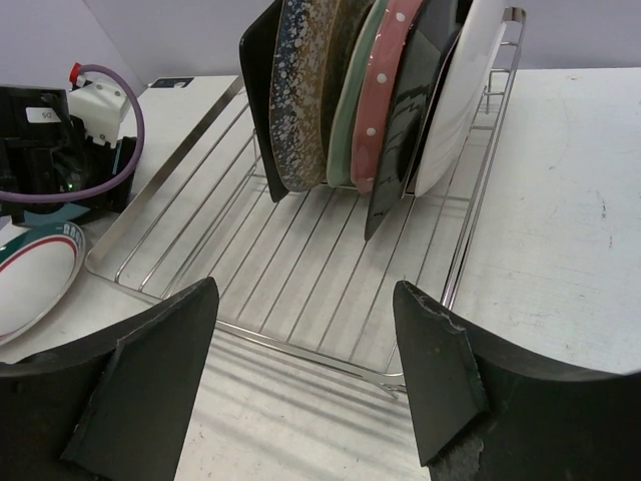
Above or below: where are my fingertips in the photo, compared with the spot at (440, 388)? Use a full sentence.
The fingertips appear above the spot at (440, 388) in the photo.
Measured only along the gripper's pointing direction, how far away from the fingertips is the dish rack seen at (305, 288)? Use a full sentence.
Along the gripper's pointing direction, the dish rack seen at (305, 288) lies ahead of the fingertips by 13.7 centimeters.
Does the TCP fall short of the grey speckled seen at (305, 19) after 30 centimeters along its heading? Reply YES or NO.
NO
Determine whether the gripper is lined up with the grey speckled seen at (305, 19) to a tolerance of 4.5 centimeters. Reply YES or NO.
YES
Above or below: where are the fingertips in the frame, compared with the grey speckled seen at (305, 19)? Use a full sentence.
The fingertips appear below the grey speckled seen at (305, 19) in the frame.
